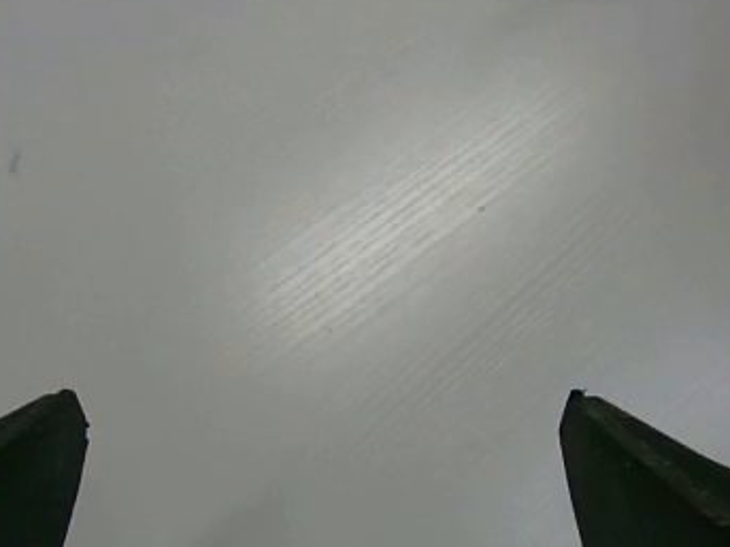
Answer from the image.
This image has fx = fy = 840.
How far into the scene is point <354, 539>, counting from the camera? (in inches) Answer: ~14.9 inches.
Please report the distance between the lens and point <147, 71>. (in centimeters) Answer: ~39.2 centimeters.
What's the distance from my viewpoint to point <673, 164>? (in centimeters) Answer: ~43.8 centimeters.
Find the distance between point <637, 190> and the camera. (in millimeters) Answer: ~432 millimeters.
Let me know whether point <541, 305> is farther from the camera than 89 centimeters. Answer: No.
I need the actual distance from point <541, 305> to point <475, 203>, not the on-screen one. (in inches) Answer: ~2.4 inches.
